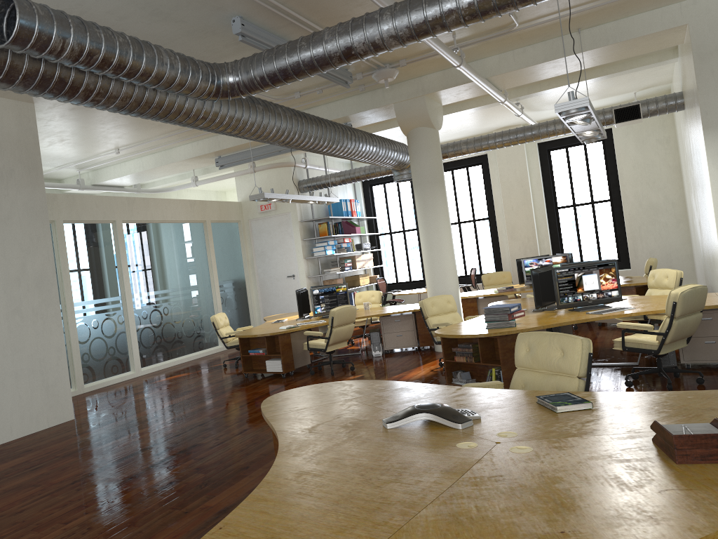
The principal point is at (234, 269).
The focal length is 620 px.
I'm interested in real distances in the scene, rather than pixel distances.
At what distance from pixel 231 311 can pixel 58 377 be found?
684cm

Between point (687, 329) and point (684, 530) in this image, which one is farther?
point (687, 329)

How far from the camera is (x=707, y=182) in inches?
327

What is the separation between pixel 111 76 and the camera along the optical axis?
4.94 meters

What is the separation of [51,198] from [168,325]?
3.74 metres

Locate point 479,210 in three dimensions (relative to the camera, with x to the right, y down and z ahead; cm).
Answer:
(878, -210, 2234)

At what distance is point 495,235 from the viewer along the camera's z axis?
52.7 ft

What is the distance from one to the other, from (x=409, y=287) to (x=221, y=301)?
5886 millimetres

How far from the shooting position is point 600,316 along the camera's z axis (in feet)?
22.3

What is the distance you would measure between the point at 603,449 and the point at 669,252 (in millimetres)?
13846

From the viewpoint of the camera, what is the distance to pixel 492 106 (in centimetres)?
1204

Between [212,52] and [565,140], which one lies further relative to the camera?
[565,140]

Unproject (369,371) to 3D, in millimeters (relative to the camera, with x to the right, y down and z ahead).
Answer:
(2021, 1534, 9350)

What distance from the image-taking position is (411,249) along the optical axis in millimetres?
22921

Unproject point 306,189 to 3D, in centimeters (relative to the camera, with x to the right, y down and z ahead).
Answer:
(173, -192, 1498)

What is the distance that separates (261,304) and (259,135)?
844 centimetres

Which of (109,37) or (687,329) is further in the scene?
(687,329)

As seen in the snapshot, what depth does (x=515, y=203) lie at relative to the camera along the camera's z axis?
15363mm

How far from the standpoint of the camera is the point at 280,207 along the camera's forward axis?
1511cm

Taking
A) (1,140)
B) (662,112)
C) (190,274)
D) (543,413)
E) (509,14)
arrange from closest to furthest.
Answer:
(543,413) < (509,14) < (1,140) < (662,112) < (190,274)

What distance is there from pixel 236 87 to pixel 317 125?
120 inches

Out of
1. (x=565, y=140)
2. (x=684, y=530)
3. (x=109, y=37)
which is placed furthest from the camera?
(x=565, y=140)

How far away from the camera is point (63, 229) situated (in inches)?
427
